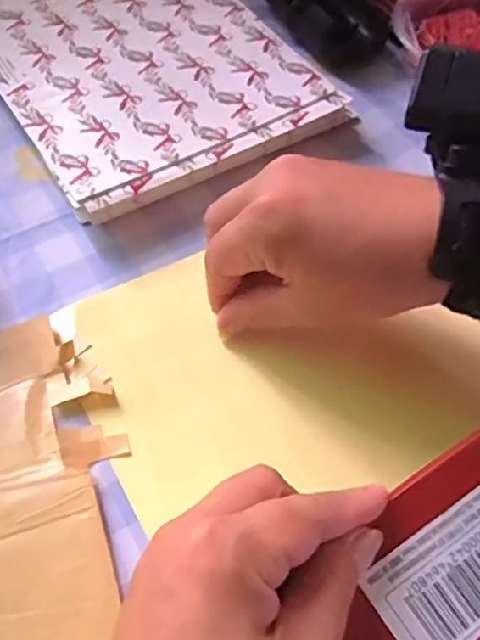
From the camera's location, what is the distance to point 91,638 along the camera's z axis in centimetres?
23.4

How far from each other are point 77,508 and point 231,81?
266 mm

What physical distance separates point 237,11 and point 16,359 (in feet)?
0.921

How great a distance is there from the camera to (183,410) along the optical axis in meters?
0.297

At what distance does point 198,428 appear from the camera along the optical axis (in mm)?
294

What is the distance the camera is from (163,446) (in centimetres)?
28.7

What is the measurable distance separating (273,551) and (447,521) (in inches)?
3.32

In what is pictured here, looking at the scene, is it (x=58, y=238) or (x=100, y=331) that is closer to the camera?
(x=100, y=331)

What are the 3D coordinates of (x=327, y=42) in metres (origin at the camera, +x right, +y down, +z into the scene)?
(0.058, -0.185, 0.423)

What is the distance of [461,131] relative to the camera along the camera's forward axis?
24.8 cm

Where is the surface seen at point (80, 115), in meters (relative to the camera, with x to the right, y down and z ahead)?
(-0.094, -0.121, 0.363)

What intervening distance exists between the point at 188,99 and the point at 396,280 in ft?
0.631

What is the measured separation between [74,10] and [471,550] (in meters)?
0.399

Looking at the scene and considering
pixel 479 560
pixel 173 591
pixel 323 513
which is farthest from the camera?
pixel 479 560

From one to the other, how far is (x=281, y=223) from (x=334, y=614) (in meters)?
0.140

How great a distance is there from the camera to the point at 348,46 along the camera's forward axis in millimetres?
430

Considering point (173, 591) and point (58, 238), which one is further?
point (58, 238)

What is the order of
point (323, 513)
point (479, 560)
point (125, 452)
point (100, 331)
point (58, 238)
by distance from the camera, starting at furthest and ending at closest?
point (58, 238)
point (100, 331)
point (125, 452)
point (479, 560)
point (323, 513)

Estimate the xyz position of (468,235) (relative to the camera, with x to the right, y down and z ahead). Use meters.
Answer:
(0.083, -0.031, 0.237)

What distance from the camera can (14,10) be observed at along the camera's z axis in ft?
1.366

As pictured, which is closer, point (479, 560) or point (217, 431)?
point (479, 560)

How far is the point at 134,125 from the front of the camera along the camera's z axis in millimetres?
361

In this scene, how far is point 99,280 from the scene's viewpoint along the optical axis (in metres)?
0.333
